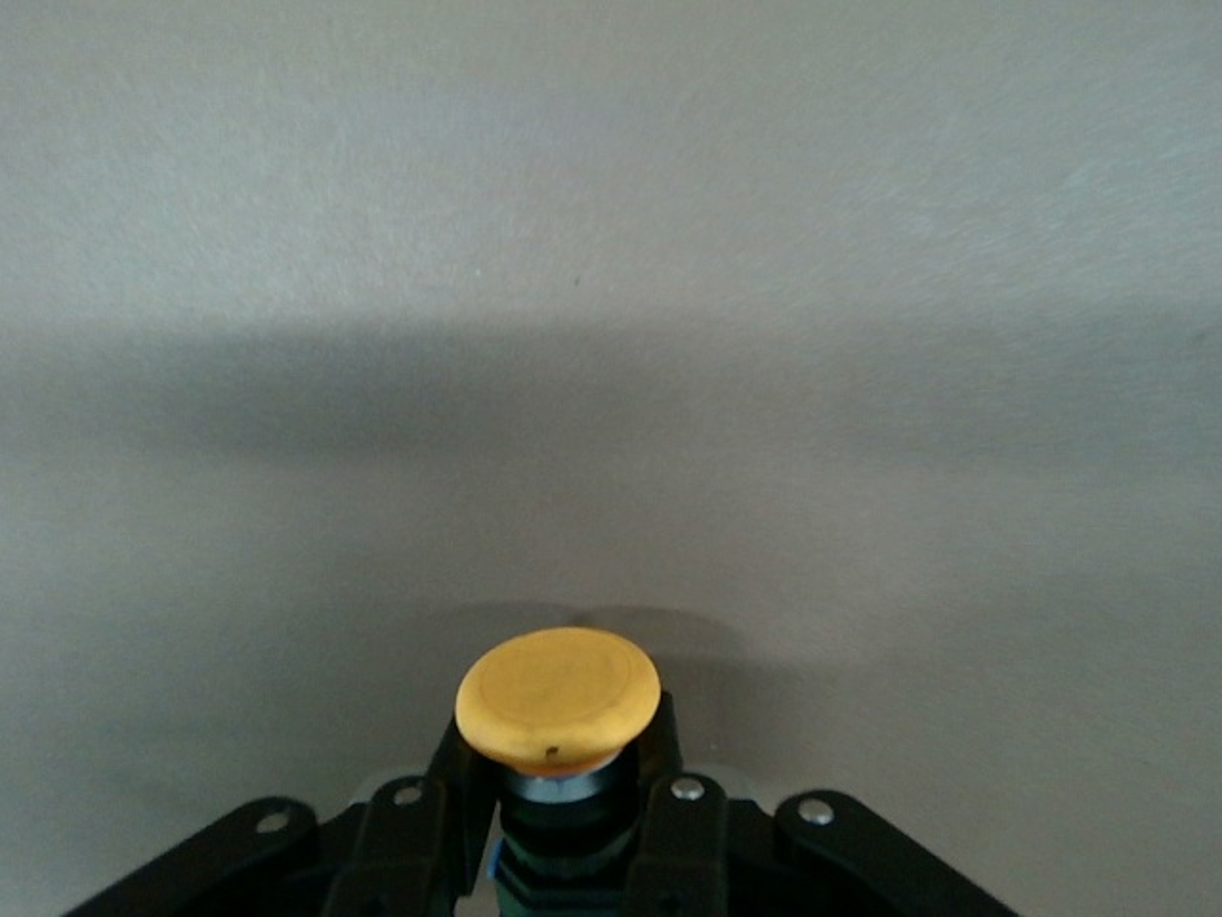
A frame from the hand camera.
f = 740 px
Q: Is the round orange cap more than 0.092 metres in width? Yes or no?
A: No
